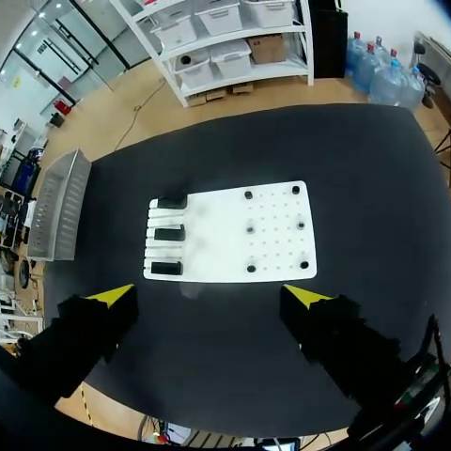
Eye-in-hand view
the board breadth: 15.8 cm.
